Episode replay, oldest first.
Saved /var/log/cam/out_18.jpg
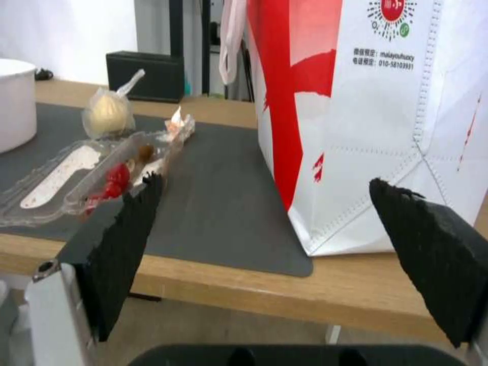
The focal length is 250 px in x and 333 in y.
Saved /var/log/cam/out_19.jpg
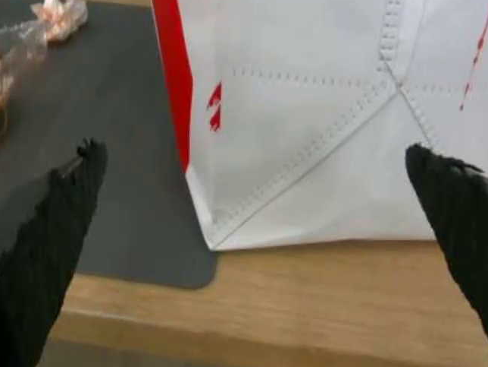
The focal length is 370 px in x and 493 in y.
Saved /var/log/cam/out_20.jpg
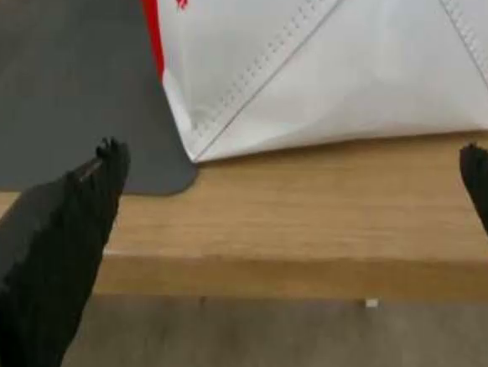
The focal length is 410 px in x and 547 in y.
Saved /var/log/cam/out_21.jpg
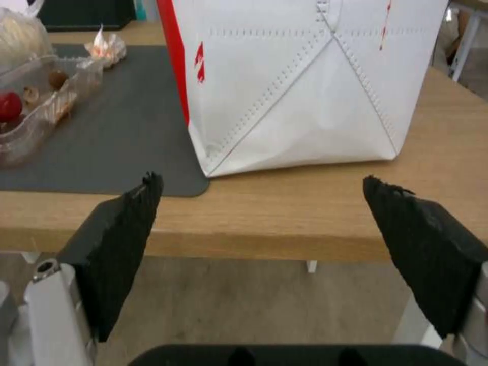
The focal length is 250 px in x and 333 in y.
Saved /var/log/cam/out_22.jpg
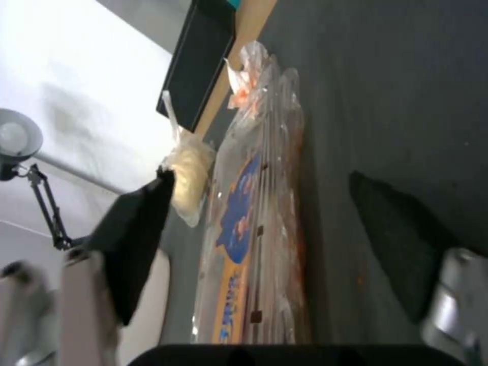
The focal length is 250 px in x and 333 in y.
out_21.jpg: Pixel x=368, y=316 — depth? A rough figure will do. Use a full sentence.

The distance from the camera to pixel x=368, y=316 is 0.97 meters.

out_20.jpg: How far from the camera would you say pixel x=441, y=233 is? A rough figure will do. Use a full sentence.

The distance from the camera to pixel x=441, y=233 is 0.21 meters.

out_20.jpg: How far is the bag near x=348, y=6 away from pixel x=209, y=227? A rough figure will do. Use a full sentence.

From the bag near x=348, y=6 to pixel x=209, y=227 it is 0.11 meters.

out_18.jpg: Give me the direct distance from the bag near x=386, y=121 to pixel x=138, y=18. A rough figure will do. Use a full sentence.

The direct distance between the bag near x=386, y=121 and pixel x=138, y=18 works out to 0.85 meters.

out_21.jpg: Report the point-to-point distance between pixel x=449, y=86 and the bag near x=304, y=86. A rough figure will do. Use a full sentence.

The segment joining pixel x=449, y=86 and the bag near x=304, y=86 has a length of 0.35 meters.

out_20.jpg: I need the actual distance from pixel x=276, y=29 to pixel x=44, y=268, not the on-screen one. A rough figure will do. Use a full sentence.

The vector from pixel x=276, y=29 to pixel x=44, y=268 has a length of 0.15 meters.

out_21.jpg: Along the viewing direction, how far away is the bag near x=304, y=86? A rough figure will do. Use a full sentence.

The bag near x=304, y=86 appears at a camera distance of 0.20 meters.

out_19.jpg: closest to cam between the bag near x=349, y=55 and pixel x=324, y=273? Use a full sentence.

Depth-wise, of the bag near x=349, y=55 and pixel x=324, y=273, the nearer is the bag near x=349, y=55.

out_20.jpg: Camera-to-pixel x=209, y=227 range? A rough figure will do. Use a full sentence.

Pixel x=209, y=227 lies at roughly 0.22 meters from the camera.

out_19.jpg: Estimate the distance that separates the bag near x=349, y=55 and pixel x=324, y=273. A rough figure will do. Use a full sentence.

In the real scene, the bag near x=349, y=55 and pixel x=324, y=273 are separated by 0.11 meters, point to point.

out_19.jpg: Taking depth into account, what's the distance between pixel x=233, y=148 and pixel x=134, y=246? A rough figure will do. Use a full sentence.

The vector from pixel x=233, y=148 to pixel x=134, y=246 has a length of 0.09 meters.

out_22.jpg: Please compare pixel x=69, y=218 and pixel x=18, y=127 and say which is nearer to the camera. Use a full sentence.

Depth-wise, of pixel x=69, y=218 and pixel x=18, y=127, the nearer is pixel x=18, y=127.

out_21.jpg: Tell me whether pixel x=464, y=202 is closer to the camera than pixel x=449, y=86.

yep

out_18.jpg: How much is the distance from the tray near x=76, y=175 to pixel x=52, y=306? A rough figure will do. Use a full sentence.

The Euclidean distance from the tray near x=76, y=175 to pixel x=52, y=306 measures 0.35 meters.

